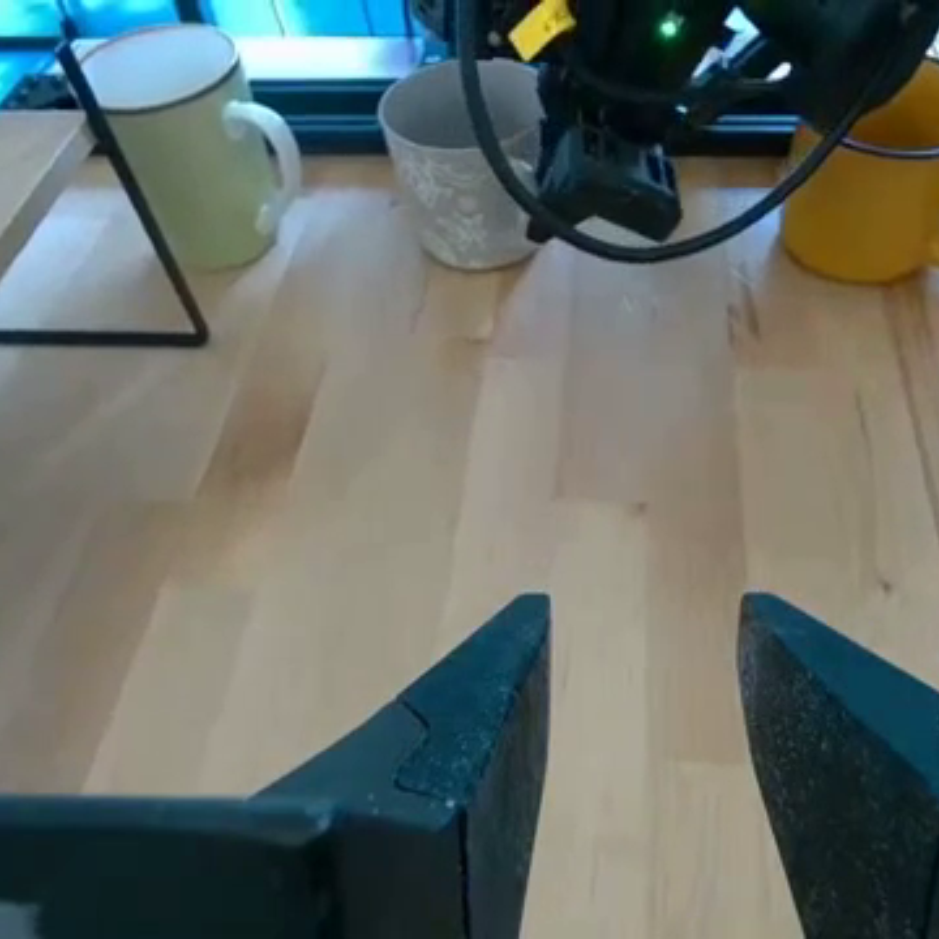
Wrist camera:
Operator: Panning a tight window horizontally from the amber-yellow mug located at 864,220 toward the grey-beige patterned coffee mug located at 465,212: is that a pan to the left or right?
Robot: left
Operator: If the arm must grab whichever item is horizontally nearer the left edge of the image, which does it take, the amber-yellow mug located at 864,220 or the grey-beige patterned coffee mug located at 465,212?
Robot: the grey-beige patterned coffee mug
